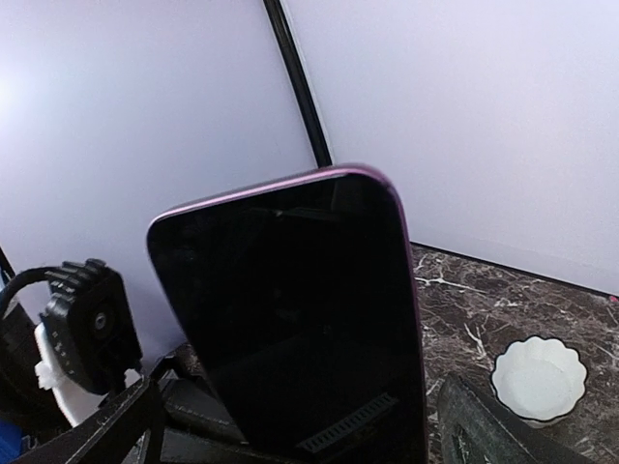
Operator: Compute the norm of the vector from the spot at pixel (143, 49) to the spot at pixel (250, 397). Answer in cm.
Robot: 71.7
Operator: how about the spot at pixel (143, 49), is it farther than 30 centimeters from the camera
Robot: Yep
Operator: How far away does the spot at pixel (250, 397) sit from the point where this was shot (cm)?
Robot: 10.1
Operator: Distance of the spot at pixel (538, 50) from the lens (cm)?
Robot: 36.5
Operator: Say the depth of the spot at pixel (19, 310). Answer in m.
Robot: 0.144
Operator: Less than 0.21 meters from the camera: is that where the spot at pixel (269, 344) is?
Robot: Yep
